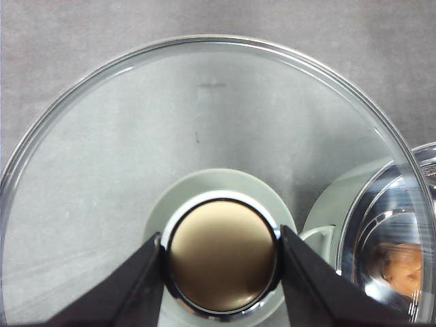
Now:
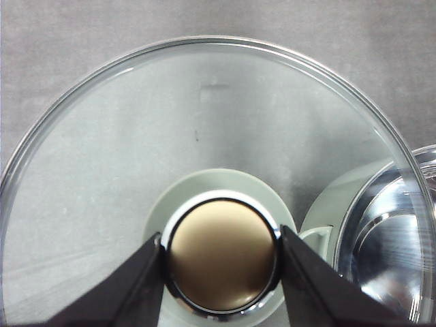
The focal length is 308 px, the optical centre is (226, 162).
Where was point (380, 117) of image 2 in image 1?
[380, 115]
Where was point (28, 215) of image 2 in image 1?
[30, 220]
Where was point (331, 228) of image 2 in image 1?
[333, 227]
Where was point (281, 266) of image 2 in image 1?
on the gripper
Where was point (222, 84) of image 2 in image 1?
[221, 84]
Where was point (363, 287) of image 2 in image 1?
[367, 286]
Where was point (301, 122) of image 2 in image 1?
[302, 122]
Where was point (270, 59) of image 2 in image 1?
[268, 59]
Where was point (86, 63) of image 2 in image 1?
[85, 66]
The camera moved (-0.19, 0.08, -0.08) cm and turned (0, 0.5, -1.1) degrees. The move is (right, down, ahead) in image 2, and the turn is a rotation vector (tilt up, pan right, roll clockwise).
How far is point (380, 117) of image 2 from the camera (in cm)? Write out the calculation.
Match in image 1: (380, 115)
Lens distortion: small
With the camera's turn undone = (380, 115) rotated by (0, -0.5, 1.1) degrees = (378, 118)
Disparity in x = 378 - 380 = -2 px, too small to triangulate
Estimated depth ≈ 17.6 cm
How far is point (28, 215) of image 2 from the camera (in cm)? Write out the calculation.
Match in image 1: (30, 220)
Lens distortion: small
With the camera's turn undone = (30, 220) rotated by (0, -0.5, 1.1) degrees = (25, 217)
Disparity in x = 25 - 28 = -3 px, too small to triangulate
Estimated depth ≈ 39.1 cm
